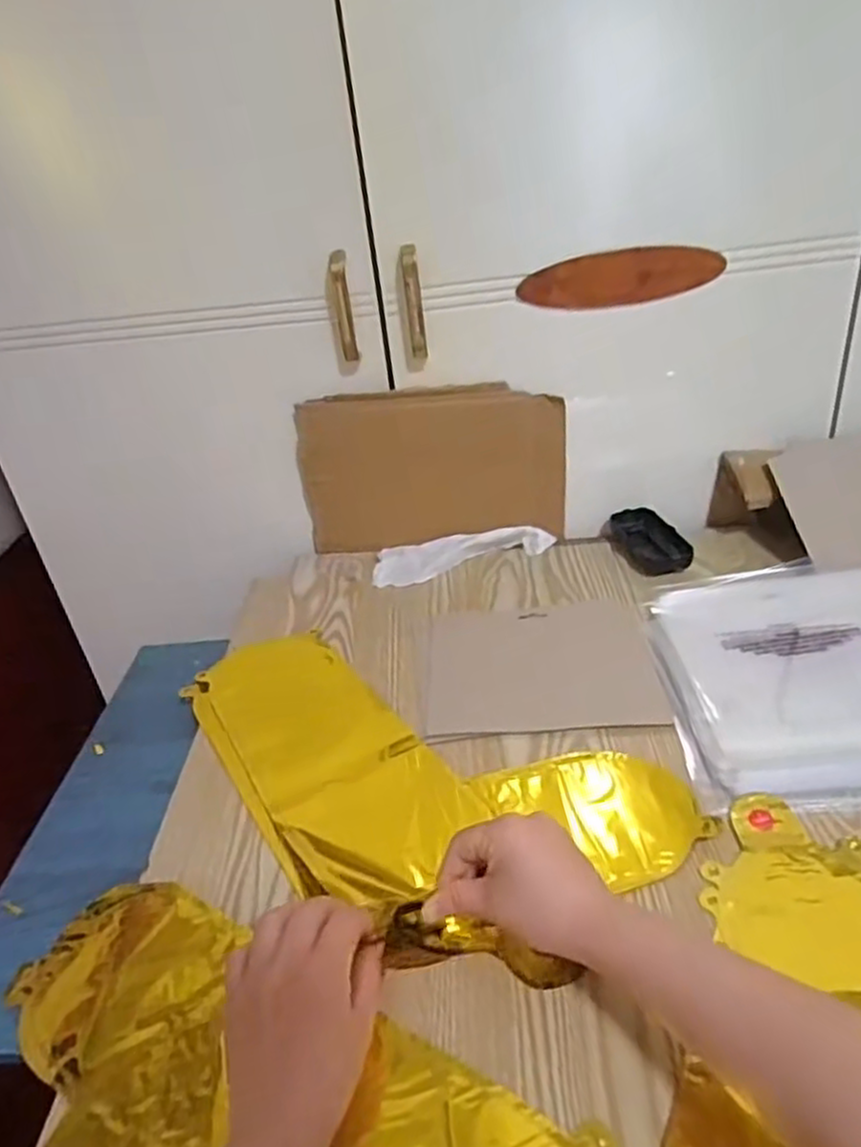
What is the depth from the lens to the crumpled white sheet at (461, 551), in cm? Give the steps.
Edge pixels: (372, 573), (554, 535)
True span parallel to the image plane ≈ 20.0 cm
Apparent span = √((554 − 372)² + (573 − 535)²) = 186 px
Focal length ≈ 730 px
Depth = focal length × true span / apparent span = 730 × 20.0 / 186 = 78.5 cm
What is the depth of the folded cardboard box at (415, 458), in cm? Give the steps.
Edge pixels: (299, 476), (566, 455)
True span parallel to the image plane ≈ 28.5 cm
Apparent span = √((566 − 299)² + (476 − 455)²) = 268 px
Depth = focal length × true span / apparent span = 730 × 28.5 / 268 = 77.6 cm
